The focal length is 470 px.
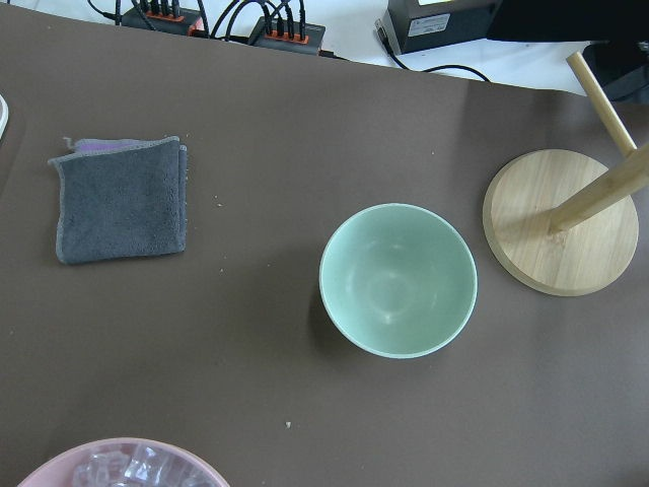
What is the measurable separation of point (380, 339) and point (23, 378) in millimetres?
333

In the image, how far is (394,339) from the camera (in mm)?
411

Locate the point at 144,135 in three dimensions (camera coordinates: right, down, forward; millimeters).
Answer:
(-193, -113, 499)

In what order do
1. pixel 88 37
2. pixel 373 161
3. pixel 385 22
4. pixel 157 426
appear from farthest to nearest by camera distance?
pixel 385 22, pixel 88 37, pixel 373 161, pixel 157 426

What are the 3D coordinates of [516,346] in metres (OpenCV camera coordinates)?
(0.178, 0.097, 0.437)

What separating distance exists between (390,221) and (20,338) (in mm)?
367

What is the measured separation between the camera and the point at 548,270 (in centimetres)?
44.5

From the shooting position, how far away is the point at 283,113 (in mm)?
504

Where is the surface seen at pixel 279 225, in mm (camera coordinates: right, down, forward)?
(-47, -16, 471)

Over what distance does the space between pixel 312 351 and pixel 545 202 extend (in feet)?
0.883

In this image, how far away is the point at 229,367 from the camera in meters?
0.436

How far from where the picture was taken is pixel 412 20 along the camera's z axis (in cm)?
58.1

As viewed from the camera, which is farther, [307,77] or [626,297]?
[307,77]

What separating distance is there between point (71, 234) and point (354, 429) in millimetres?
328

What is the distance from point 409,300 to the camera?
1.438ft

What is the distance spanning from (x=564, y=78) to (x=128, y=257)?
590mm

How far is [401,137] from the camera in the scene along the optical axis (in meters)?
0.495

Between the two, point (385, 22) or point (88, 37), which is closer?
point (88, 37)

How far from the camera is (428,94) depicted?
50.9 centimetres

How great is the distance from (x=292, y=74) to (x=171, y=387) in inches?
13.60

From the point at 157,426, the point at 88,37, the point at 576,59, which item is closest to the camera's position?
the point at 576,59

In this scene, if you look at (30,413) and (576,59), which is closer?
(576,59)

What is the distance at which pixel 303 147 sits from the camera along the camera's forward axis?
49.3 centimetres
